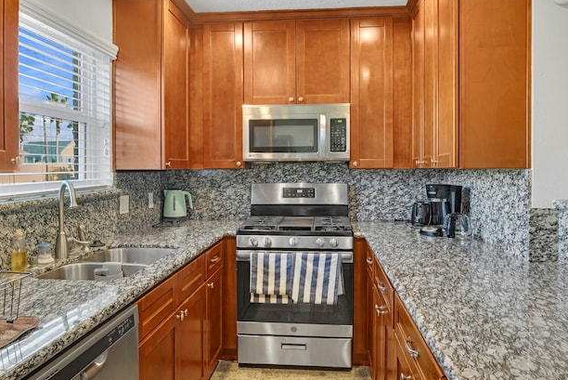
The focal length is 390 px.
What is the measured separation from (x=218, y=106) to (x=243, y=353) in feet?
5.68

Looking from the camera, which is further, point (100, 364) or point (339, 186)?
point (339, 186)

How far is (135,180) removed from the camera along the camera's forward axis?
2.67 meters

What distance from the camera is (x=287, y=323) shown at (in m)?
2.53

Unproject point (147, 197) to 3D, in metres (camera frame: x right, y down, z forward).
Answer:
(-0.99, 0.05, 2.82)

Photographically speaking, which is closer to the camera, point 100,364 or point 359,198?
point 100,364

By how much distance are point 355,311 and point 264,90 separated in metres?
1.66

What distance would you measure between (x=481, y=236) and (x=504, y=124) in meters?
0.74

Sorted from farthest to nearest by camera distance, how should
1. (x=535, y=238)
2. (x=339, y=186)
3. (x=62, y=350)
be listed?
(x=339, y=186), (x=535, y=238), (x=62, y=350)

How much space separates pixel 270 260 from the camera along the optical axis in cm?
245

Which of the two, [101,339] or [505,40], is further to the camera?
[505,40]

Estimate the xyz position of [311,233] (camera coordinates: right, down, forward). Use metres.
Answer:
(0.17, 0.28, 2.49)

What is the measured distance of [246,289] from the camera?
255 centimetres

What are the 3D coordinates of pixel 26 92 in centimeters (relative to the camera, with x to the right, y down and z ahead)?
(-118, -45, 177)

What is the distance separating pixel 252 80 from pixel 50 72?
1.33 meters

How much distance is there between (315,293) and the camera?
241 cm

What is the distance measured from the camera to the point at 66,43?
6.75ft

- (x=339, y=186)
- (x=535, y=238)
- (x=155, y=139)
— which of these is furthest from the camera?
(x=339, y=186)

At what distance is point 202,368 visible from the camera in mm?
2205

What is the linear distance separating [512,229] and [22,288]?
2.01 metres

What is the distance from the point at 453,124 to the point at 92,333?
164 centimetres

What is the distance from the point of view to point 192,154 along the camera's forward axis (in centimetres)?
288

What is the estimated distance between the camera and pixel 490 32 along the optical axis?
1693 millimetres
